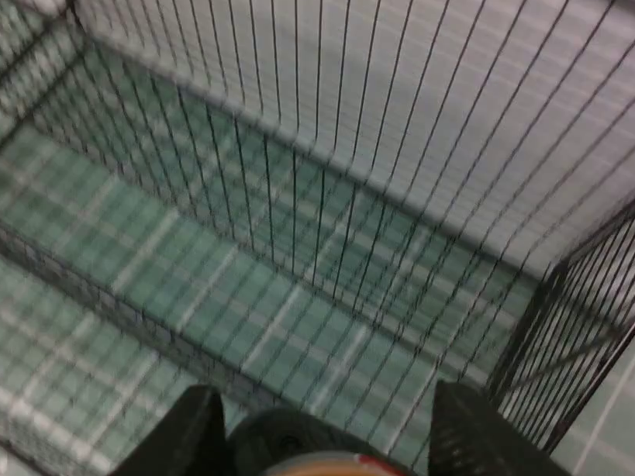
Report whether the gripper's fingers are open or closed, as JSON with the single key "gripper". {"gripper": "open"}
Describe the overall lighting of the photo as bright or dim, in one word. Dim
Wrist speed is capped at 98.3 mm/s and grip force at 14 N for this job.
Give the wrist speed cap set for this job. 98.3 mm/s
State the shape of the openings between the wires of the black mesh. Long, narrow rectangles
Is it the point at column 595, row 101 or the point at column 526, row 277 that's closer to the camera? The point at column 595, row 101
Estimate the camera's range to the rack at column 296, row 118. 45.4cm
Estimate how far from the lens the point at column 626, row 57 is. 26.6cm
